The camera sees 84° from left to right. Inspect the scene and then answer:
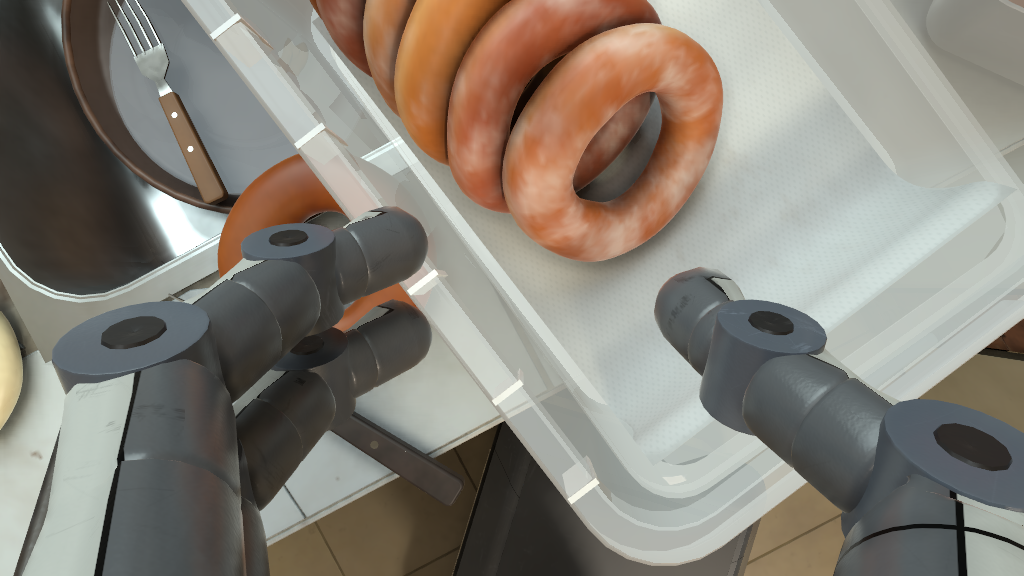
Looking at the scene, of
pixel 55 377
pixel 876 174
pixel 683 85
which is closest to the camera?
pixel 683 85

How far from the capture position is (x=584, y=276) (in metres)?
0.30

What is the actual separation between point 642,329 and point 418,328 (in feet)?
0.62

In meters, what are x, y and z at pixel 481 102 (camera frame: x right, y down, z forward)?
(-0.011, -0.069, 0.213)

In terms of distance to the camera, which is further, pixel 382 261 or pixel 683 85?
pixel 683 85

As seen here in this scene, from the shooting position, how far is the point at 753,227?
294 millimetres

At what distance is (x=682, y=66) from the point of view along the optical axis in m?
0.22

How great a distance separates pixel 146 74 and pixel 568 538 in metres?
0.84

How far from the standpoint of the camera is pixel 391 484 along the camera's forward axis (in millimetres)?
1198

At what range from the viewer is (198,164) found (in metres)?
0.42

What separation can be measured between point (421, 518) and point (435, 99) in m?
1.13

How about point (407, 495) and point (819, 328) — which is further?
point (407, 495)

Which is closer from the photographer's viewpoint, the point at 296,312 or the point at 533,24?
the point at 296,312

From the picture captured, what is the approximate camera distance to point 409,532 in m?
1.20

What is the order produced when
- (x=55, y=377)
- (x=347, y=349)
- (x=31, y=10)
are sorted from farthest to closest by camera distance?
1. (x=31, y=10)
2. (x=55, y=377)
3. (x=347, y=349)

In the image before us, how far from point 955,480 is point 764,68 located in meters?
0.27

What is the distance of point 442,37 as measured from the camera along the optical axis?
8.15 inches

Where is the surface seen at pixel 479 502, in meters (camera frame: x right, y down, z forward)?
(-0.057, 0.375, 1.000)

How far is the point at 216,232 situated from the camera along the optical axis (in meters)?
0.45

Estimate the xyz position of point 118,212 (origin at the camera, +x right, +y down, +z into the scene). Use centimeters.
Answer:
(-29.3, -5.6, 42.5)

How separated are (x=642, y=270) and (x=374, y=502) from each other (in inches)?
42.30

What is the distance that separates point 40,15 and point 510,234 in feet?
1.43

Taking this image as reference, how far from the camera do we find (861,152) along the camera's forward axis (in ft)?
0.96
